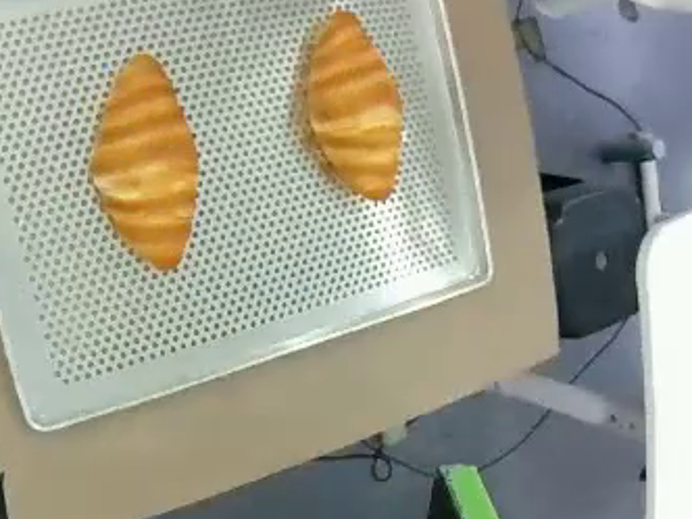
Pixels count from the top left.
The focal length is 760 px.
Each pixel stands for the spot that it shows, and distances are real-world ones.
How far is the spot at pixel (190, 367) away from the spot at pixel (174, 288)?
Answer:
Approx. 0.06 m.
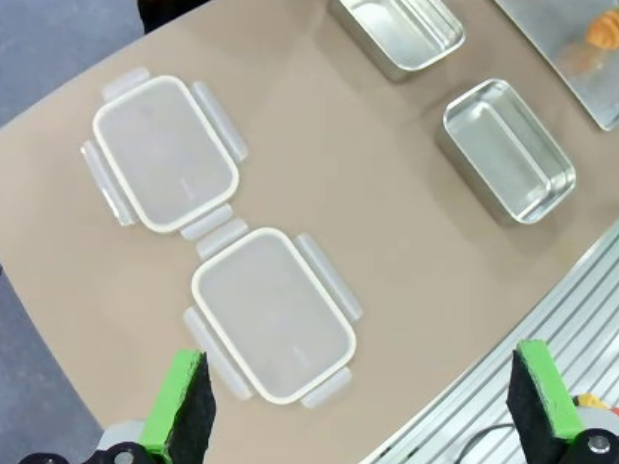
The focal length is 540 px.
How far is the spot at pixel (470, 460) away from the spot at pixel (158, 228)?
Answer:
Approx. 0.55 m.
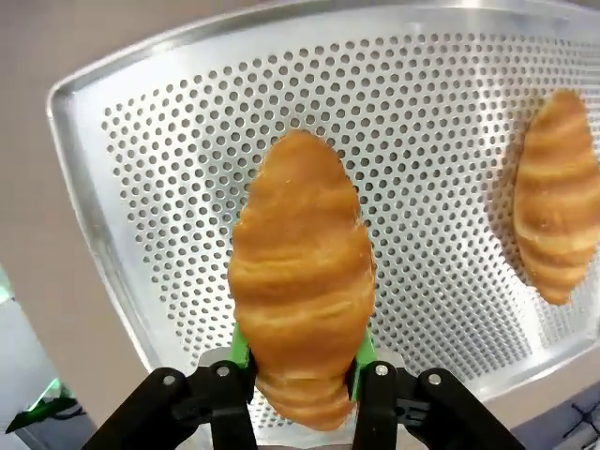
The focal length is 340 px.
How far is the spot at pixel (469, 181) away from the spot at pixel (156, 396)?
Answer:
Approx. 0.19 m.
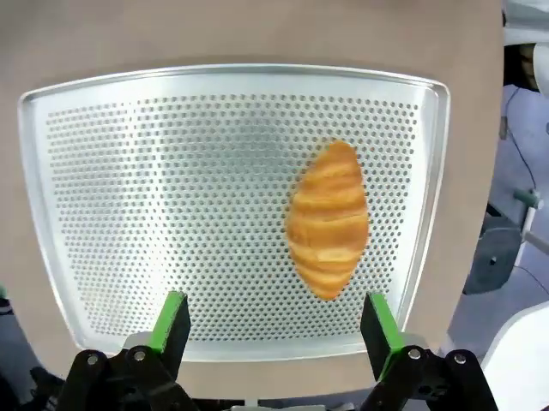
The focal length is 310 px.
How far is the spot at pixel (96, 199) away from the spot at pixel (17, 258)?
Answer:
Approx. 0.16 m.
